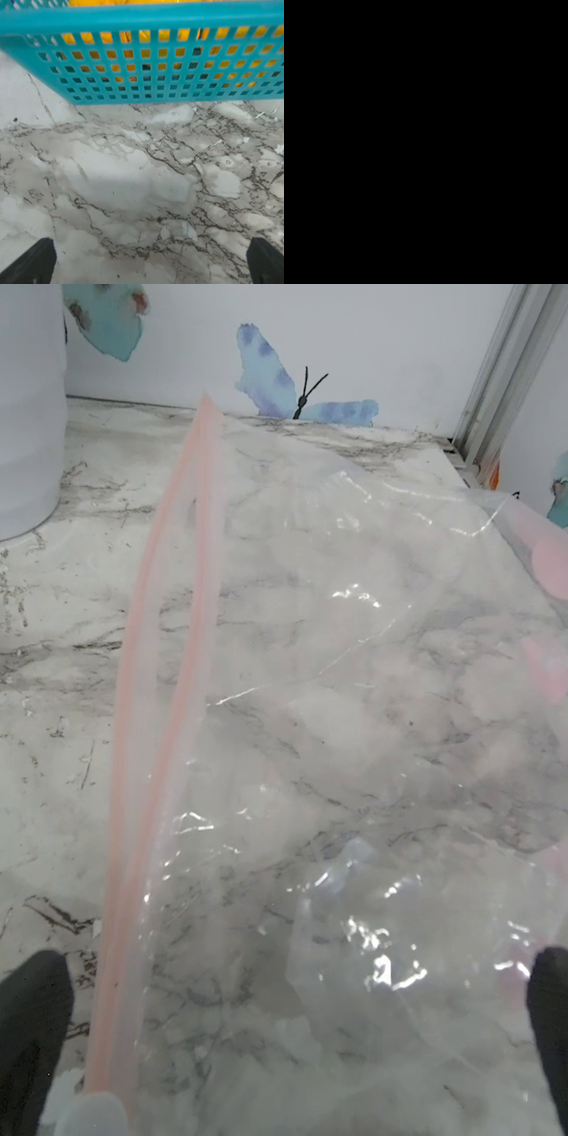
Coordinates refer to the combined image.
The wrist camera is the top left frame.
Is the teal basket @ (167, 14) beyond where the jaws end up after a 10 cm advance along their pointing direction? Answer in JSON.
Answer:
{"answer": false}
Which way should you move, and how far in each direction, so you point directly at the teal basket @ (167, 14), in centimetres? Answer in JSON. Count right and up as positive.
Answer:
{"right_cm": 0.9, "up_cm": 9.4}
